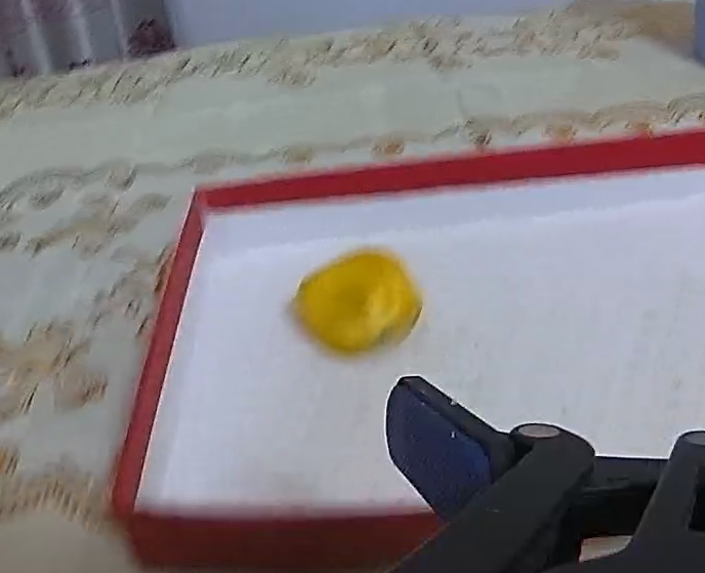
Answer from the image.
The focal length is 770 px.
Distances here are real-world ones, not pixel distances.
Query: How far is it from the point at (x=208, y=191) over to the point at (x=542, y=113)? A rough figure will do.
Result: Best guess: 231 millimeters.
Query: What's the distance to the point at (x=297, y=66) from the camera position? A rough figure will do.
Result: The point at (x=297, y=66) sits about 576 millimeters away.
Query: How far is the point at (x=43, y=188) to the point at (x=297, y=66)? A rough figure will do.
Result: I get 229 millimeters.
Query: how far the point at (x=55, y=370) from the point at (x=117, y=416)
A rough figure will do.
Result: About 42 millimeters apart.
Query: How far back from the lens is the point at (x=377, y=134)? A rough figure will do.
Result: It's about 461 millimeters away.
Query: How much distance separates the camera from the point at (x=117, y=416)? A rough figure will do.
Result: Roughly 272 millimeters.
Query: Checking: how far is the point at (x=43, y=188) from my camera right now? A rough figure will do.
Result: The camera is 440 millimeters from the point at (x=43, y=188).
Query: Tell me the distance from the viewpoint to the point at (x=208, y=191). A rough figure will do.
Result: The point at (x=208, y=191) sits about 346 millimeters away.
